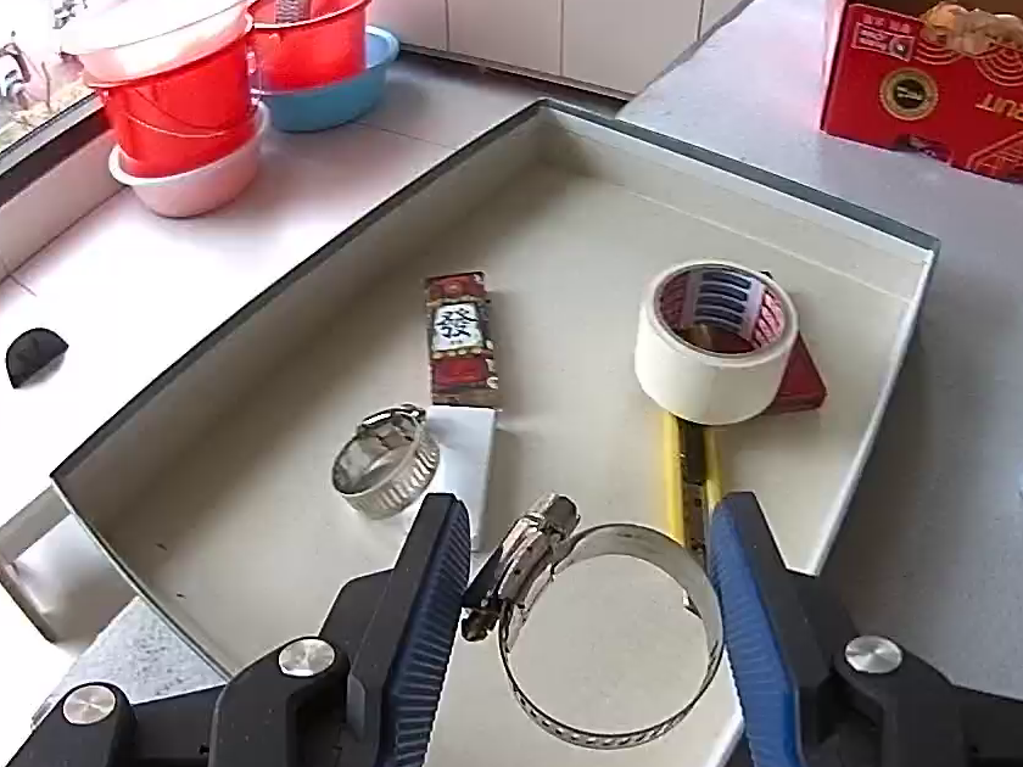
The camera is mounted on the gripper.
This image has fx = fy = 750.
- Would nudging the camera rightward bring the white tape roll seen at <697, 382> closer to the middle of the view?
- yes
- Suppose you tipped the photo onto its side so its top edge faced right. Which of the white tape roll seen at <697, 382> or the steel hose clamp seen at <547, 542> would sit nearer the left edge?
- the steel hose clamp
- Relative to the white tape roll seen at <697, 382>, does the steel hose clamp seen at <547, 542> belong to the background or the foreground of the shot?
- the foreground
